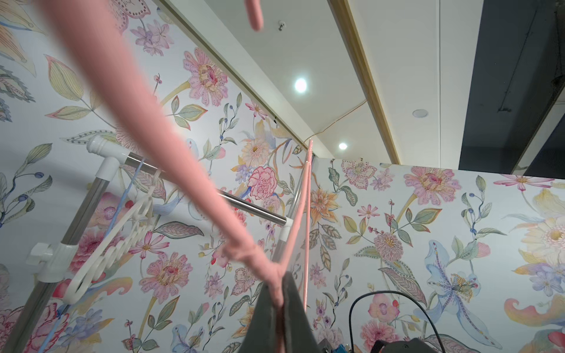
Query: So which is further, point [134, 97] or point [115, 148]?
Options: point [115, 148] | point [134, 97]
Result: point [115, 148]
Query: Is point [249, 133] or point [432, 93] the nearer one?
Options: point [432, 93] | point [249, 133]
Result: point [249, 133]
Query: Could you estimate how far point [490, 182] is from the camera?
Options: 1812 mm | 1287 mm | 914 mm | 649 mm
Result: 649 mm
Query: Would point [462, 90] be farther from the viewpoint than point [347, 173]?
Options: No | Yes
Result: Yes
